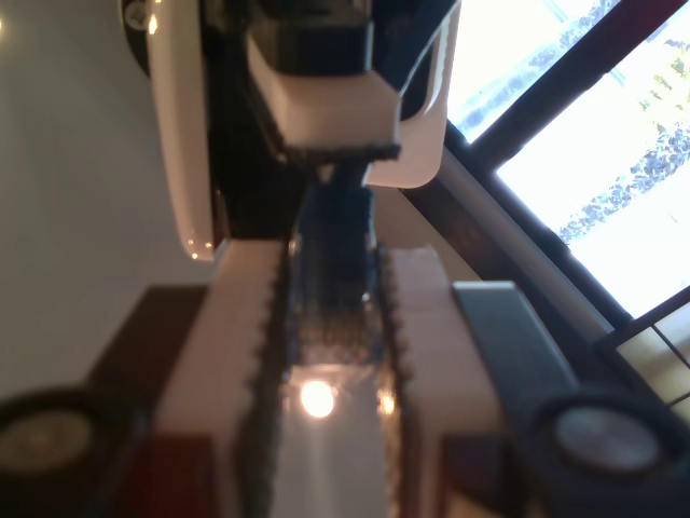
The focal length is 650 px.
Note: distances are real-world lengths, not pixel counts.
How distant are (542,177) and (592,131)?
0.247 metres

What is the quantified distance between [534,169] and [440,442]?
2404mm

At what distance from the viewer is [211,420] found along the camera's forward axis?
7.8cm

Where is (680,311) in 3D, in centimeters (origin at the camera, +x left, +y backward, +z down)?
(-112.8, -220.8, 16.0)

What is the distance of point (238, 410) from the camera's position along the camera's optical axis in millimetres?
77

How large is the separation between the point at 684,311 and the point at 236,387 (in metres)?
2.427

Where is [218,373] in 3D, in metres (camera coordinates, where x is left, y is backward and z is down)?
(0.016, -0.083, 0.014)

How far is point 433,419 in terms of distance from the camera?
3.06 inches

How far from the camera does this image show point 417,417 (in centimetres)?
7.7

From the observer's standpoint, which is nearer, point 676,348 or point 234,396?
point 234,396

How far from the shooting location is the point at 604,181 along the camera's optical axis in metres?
2.392

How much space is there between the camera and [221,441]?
0.074m

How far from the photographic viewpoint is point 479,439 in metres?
0.074

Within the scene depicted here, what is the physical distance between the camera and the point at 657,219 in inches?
91.31

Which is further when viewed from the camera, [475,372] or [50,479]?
[475,372]

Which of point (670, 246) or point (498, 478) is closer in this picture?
point (498, 478)

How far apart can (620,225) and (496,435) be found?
248.5 cm

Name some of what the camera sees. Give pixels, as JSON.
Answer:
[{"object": "cable", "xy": [335, 303]}]
